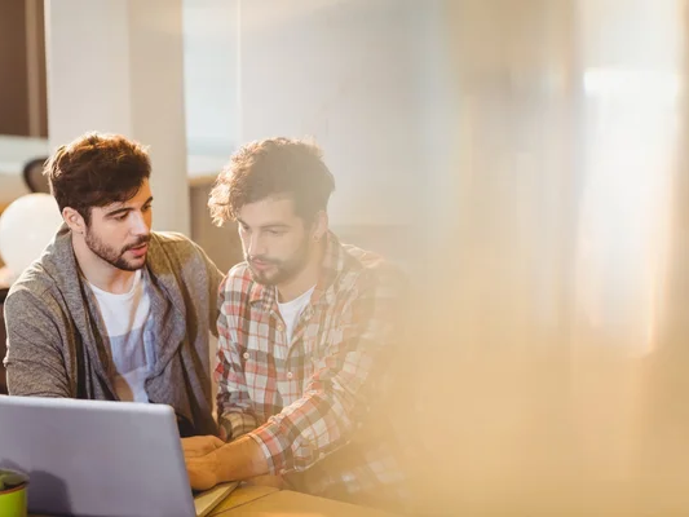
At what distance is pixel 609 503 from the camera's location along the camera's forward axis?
1703 millimetres

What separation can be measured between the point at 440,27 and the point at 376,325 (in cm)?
51

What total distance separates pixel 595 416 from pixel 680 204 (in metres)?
0.36

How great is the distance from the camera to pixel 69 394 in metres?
1.89

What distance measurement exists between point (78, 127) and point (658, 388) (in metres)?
1.21

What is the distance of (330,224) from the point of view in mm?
1828

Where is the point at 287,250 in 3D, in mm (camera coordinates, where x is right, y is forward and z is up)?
(-99, 1855, 15)

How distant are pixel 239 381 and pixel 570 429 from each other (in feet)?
1.97

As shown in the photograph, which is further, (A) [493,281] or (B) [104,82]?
(B) [104,82]

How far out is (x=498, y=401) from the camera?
175 centimetres

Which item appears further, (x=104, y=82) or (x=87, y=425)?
(x=104, y=82)

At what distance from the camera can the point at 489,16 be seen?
5.49 feet

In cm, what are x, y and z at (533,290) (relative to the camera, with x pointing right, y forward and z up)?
(30, 170, -5)

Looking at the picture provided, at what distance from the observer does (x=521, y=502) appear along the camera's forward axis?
5.80 ft

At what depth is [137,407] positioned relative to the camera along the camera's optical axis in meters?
1.57

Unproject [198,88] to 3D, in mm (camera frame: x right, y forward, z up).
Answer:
(-263, 1913, 306)

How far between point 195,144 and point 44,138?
431 cm

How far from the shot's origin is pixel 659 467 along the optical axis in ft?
5.46

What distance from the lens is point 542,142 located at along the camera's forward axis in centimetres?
165

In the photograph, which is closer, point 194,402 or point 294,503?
point 294,503

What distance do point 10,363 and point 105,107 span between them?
536 millimetres
